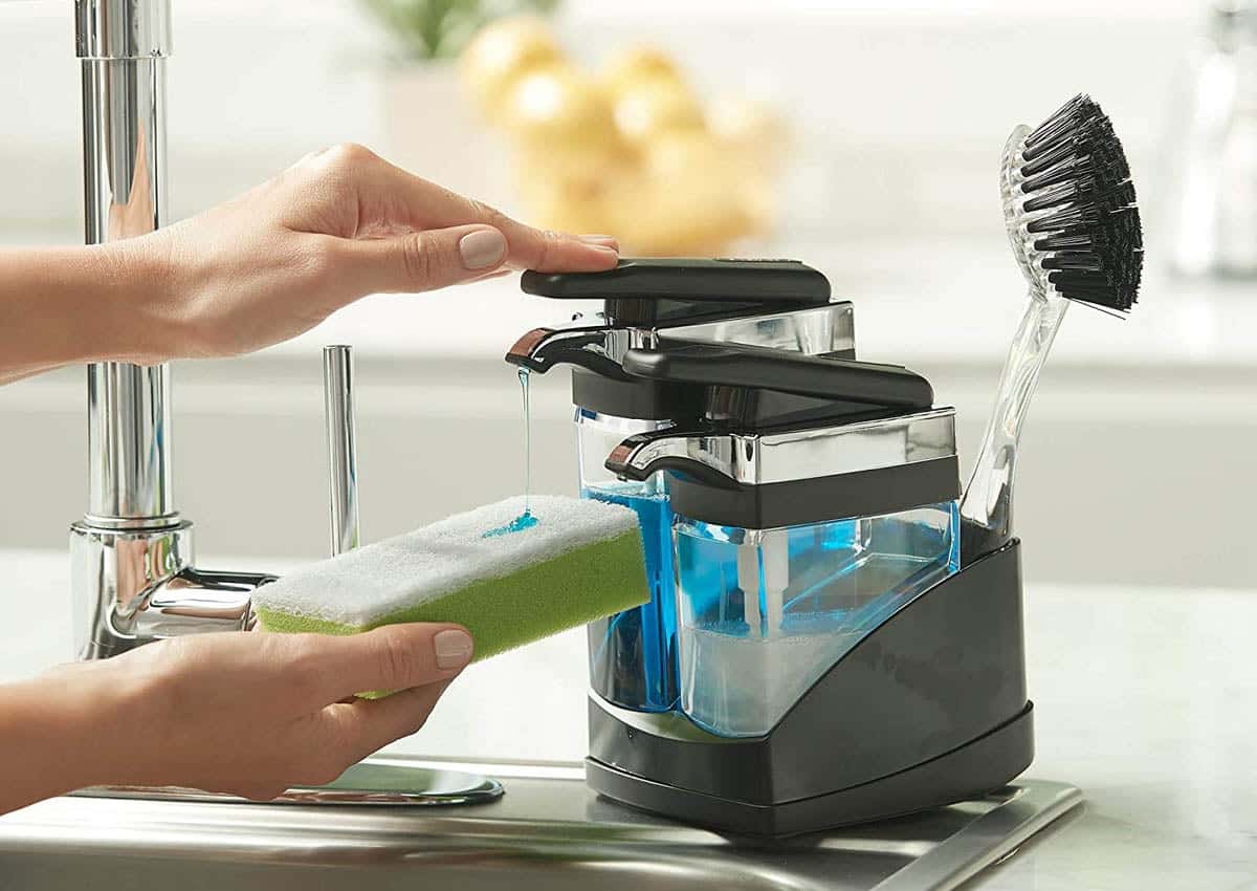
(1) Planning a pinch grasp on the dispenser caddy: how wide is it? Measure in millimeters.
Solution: 127
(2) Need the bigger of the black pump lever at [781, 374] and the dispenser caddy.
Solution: dispenser caddy
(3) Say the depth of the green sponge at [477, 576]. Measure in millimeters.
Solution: 862
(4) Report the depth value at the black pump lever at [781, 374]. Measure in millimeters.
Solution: 847
